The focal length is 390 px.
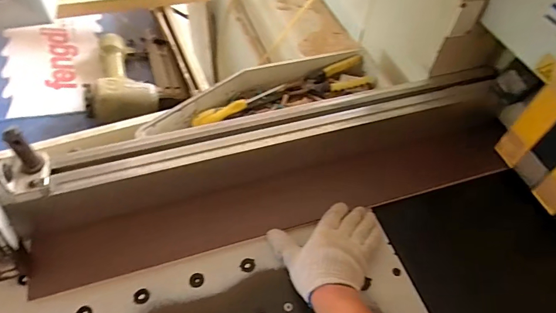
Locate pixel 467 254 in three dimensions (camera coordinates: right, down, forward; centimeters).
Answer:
(37.9, 19.6, 77.5)

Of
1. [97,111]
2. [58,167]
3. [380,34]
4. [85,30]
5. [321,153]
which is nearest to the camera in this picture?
[58,167]

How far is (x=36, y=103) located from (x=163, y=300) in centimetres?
53.9

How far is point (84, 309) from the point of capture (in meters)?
0.536

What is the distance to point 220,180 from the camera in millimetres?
690

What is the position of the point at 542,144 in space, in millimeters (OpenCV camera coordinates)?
(444, -20, 648)

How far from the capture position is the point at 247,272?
0.581 meters

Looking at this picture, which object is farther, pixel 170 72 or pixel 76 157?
pixel 170 72

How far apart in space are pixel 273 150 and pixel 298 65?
225 millimetres

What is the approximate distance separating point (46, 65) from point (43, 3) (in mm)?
526

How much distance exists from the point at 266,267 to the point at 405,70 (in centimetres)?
49.3

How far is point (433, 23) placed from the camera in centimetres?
68.7

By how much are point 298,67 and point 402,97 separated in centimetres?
22.9

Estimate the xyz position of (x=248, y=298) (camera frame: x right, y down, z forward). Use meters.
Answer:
(-0.042, 0.204, 0.555)

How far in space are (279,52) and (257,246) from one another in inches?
23.49

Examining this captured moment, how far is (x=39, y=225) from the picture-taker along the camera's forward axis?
58.8 cm

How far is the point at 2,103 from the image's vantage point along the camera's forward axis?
79.2 cm

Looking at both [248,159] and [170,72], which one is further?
[170,72]

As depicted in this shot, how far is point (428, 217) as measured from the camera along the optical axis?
844 millimetres

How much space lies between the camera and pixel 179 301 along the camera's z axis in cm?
54.8

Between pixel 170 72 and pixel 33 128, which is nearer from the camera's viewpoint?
pixel 33 128

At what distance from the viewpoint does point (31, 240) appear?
22.92 inches

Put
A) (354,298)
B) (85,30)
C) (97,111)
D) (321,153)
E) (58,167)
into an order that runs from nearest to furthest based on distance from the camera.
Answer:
(354,298)
(58,167)
(321,153)
(97,111)
(85,30)
